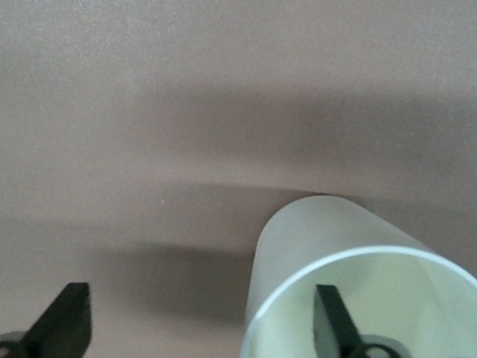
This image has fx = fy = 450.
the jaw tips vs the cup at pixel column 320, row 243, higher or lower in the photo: lower
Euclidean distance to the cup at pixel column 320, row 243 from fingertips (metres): 0.06
